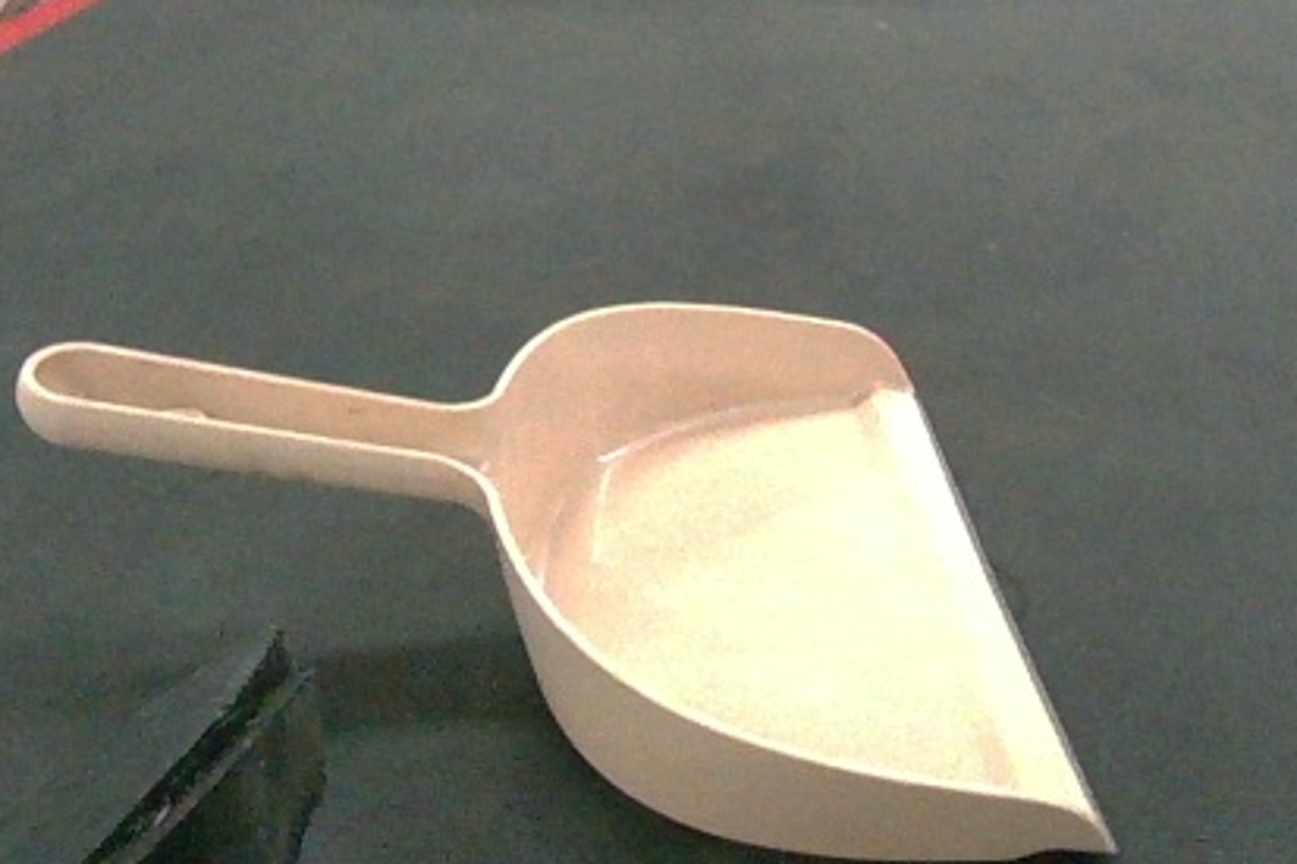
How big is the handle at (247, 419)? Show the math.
Actual size: about 12.7 cm
Opposite edges: (17, 384), (485, 457)
Apparent size = sqrt((485 - 17)^2 + (457 - 384)^2) = 474 px
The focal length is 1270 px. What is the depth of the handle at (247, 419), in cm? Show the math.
Distance = focal length * actual size / apparent size = 1270 * 12.7 / 474 = 34.0 cm
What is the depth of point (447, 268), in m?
0.61
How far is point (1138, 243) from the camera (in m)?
0.68
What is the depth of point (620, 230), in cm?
65.8
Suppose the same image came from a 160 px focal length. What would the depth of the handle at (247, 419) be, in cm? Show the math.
Distance = focal length * actual size / apparent size = 160 * 12.7 / 474 = 4.3 cm
